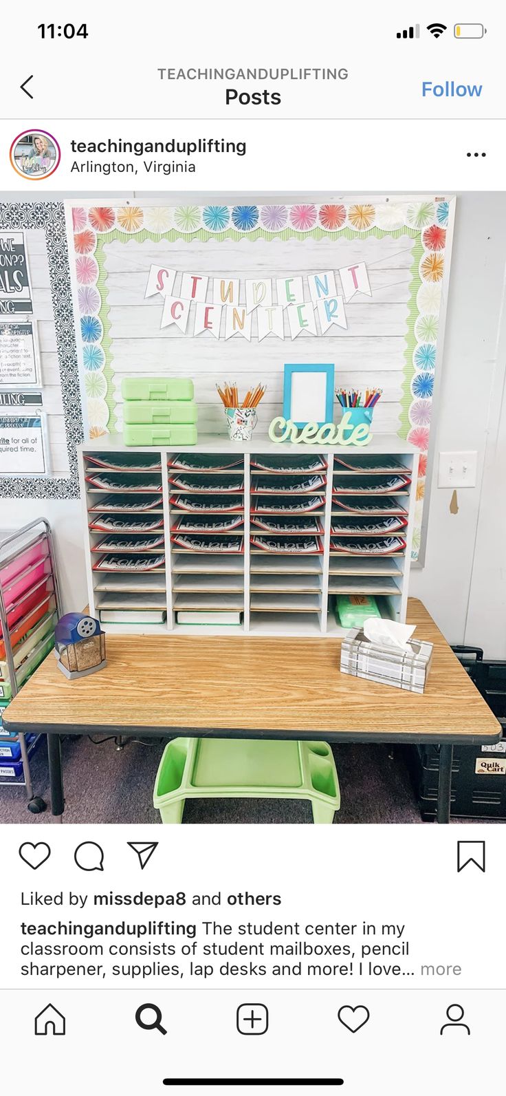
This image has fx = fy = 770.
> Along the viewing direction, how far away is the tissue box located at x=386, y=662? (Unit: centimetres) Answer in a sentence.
The camera sees the tissue box located at x=386, y=662 at a depth of 203 centimeters.
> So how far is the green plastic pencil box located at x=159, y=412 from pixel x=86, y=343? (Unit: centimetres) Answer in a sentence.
As the crow flies, the green plastic pencil box located at x=159, y=412 to pixel x=86, y=343 is 43 centimeters.
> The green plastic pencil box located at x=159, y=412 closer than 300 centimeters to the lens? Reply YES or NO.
YES
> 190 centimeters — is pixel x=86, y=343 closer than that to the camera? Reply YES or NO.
NO
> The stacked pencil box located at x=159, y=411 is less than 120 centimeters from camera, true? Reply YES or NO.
NO
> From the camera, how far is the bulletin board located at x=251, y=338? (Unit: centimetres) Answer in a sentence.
The bulletin board located at x=251, y=338 sits 238 centimeters from the camera.
